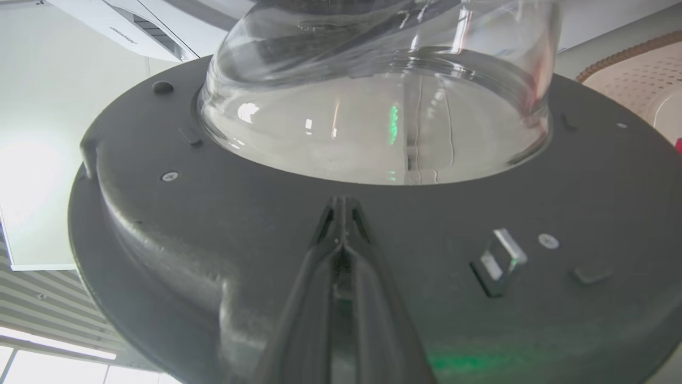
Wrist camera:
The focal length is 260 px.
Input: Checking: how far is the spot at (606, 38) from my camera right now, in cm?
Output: Around 43.0 centimeters.
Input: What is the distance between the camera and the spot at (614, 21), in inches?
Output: 14.6 inches from the camera.
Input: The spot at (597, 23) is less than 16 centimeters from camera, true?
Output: No
